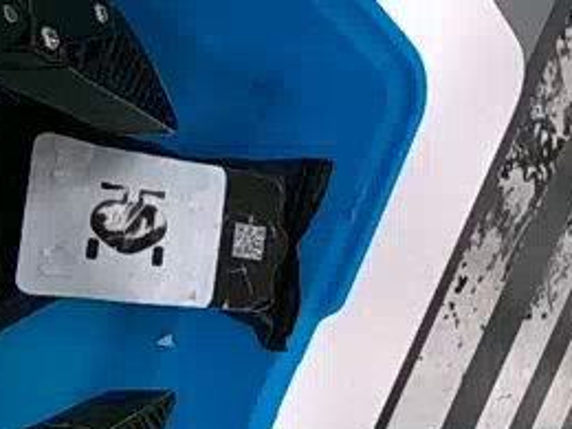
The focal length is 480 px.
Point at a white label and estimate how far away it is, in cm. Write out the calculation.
Pixel: (124, 207)
Endpoints: (112, 300), (132, 153)
Size in the image = √((132 - 112)² + (300 - 153)²) = 148 px
Real size ≈ 5.1 cm
Distance from the camera = focal length × real size / size in the image = 480 × 5.1 / 148 = 16.5 cm
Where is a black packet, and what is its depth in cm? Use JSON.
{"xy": [276, 188], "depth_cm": 19.8}
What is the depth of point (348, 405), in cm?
36.4
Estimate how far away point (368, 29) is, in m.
0.185
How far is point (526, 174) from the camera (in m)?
1.918
